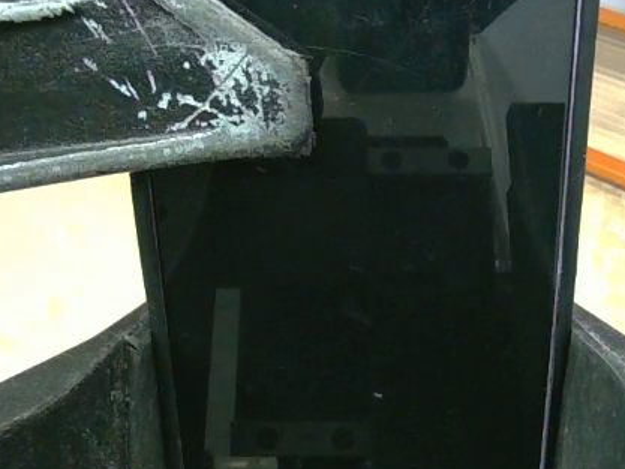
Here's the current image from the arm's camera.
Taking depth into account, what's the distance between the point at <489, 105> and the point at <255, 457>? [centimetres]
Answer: 7.2 cm
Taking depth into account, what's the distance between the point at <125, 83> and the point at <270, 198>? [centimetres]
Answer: 2.6 cm
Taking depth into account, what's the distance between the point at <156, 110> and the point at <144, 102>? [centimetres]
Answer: 0.2 cm
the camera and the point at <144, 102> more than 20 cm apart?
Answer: no
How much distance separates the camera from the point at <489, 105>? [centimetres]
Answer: 9.5 cm
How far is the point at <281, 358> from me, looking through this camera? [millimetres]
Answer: 109 mm
